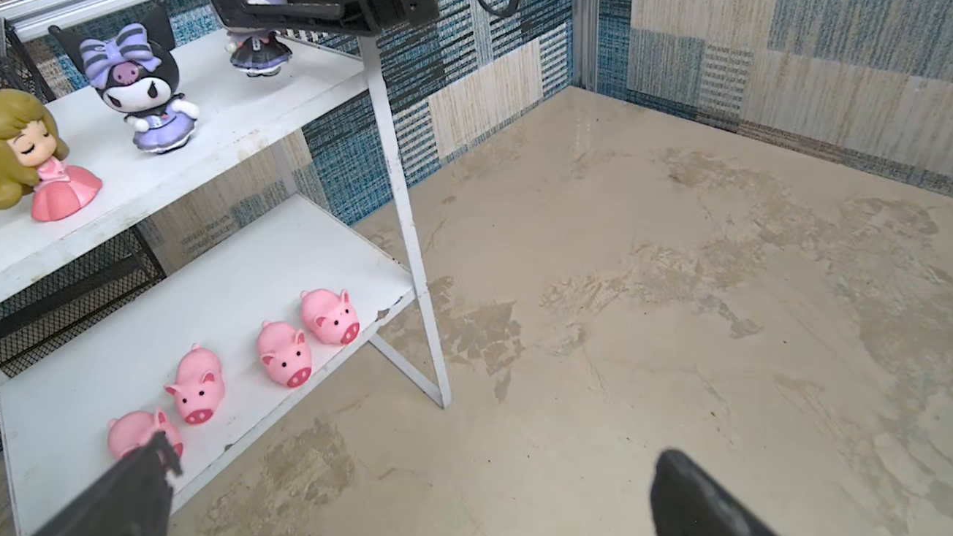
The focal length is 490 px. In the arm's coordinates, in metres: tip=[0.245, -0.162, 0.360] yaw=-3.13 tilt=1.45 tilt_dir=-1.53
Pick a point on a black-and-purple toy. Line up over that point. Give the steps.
Black-and-purple toy: pixel (140, 84)
Going straight down, the gripper lands: below the image
Gap right in the image ≈ -0.120 m
Gap up in the image ≈ 0.171 m
Image right, in the arm's axes = (cos(yaw), sin(yaw)) = (cos(-3.13), sin(-3.13)) = (-1.000, -0.012)
Image up, in the arm's axes = (-sin(yaw), cos(yaw)) = (0.012, -1.000)
Move = gap right * image right + gap up * image up = -0.120 * (-1.000, -0.012) + 0.171 * (0.012, -1.000) = (0.122, -0.170) m
Goal = tip + move = (0.245, -0.162) + (0.122, -0.170) = (0.367, -0.332) m
Length of the move = sqrt(0.122^2 + (-0.170)^2) = 0.209 m
Lined up before moving (within 0.02 m)? 0.209 >= 0.02, so no
